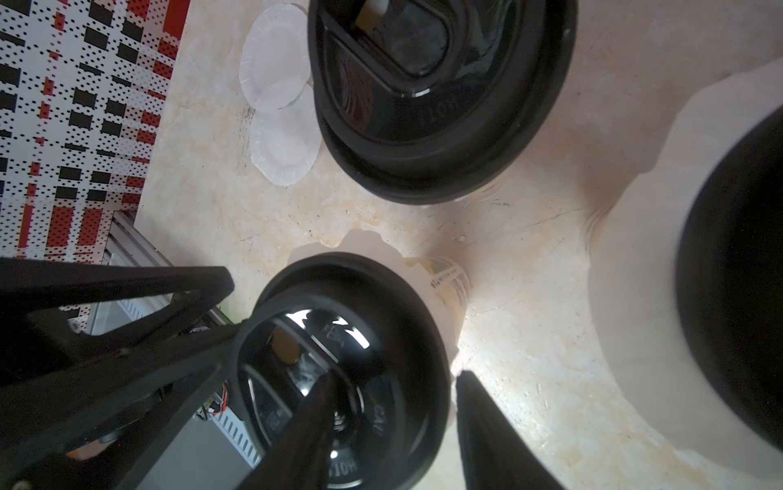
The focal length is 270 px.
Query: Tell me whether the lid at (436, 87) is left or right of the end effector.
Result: I'm going with right.
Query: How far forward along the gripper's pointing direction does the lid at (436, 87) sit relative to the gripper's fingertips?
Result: Something like 27mm.
